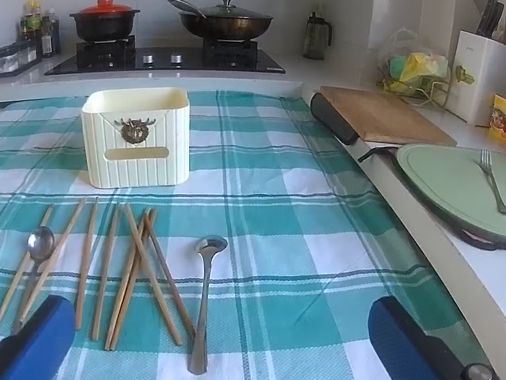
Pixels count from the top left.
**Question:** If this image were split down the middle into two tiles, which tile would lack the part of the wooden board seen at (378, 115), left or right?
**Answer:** left

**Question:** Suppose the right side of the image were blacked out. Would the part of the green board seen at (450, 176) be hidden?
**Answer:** yes

